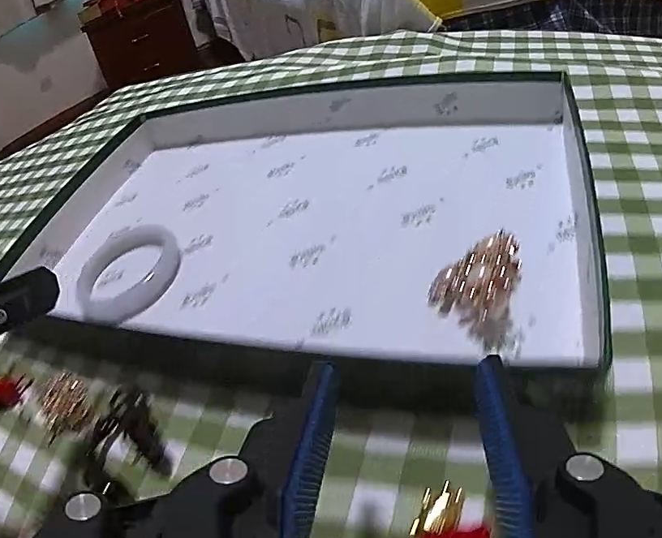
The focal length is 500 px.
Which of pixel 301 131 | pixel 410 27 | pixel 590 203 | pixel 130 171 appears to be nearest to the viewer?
pixel 590 203

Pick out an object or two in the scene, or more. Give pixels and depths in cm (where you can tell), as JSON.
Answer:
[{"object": "box", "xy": [586, 217]}, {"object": "red-gold charm", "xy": [456, 534], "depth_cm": 12.6}]

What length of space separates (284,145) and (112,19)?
1.988 meters

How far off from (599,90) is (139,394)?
1.108 ft

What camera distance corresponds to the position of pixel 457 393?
6.10 inches

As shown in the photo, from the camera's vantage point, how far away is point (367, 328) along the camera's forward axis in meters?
0.204

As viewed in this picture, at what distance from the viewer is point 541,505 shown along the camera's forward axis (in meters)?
0.068

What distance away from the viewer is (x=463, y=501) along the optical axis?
0.465ft

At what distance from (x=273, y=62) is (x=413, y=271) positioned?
1.165 feet

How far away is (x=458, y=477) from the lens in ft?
0.491

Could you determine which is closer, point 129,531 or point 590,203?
point 129,531

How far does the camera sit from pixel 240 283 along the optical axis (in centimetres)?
24.5

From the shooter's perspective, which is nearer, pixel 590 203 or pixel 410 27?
pixel 590 203

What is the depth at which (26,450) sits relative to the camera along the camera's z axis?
7.94 inches

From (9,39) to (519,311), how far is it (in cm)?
269.0

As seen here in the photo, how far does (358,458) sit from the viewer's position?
6.48 inches

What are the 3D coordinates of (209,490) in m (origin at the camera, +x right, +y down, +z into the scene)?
(-0.021, 0.036, 0.074)

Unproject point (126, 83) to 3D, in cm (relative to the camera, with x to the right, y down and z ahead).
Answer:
(-94.6, -81.1, 200.2)
